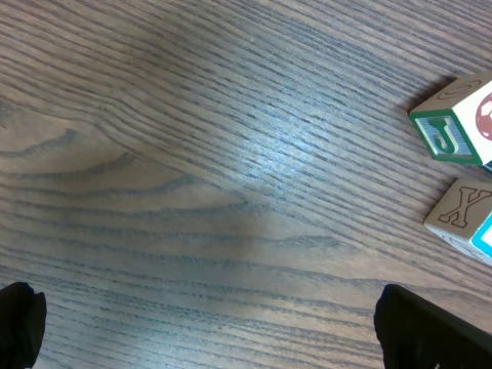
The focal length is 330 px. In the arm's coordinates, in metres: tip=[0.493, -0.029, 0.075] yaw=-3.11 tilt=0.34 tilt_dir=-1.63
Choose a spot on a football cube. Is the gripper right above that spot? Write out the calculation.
Football cube: at (474, 121)
Going straight down, the gripper lands at: (190, 231)
Offset right in the image ≈ 0.118 m
Offset up in the image ≈ 0.056 m
Image right, in the arm's axes = (cos(yaw), sin(yaw)) = (cos(-3.11), sin(-3.11)) = (-1.000, -0.032)
Image up, in the arm's axes = (-sin(yaw), cos(yaw)) = (0.032, -1.000)
Move = offset right × image right + offset up × image up = 0.118 × (-1.000, -0.032) + 0.056 × (0.032, -1.000) = (-0.116, -0.060) m
Target = tip + move = (0.493, -0.029) + (-0.116, -0.060) = (0.377, -0.089) m
Distance to move = √((-0.116)² + (-0.060)²) = 0.131 m
Lined up (within 0.02 m)? 0.131 ≥ 0.02, so no
